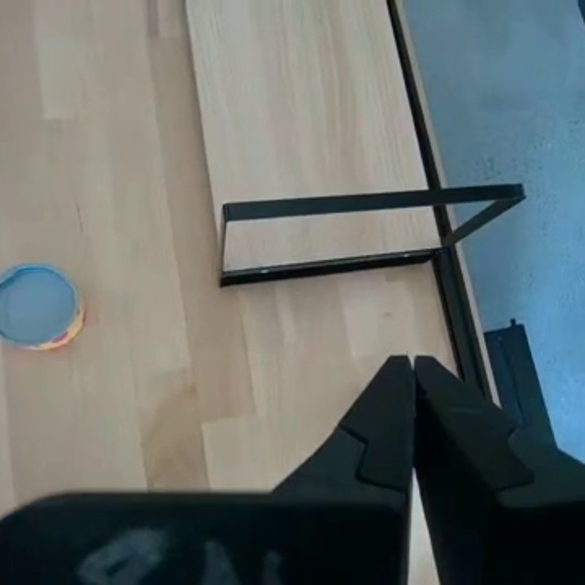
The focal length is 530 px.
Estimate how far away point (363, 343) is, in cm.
48.9
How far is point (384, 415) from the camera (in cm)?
7.5
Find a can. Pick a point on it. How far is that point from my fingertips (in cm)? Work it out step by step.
Where the fingertips would meet: pixel (402, 378), depth ≈ 10.9 cm
Can: pixel (33, 301), depth ≈ 40.1 cm
Ahead = object depth − fingertip depth = 40.1 − 10.9 = 29.2 cm
Right of the fingertips ≈ -25.5 cm
Down from the fingertips ≈ -0.9 cm
Straight-line distance = √(ahead² + right² + down²) = √(29.2² + (-25.5)² + (-0.9)²) = 38.8 cm
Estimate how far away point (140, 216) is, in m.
0.465
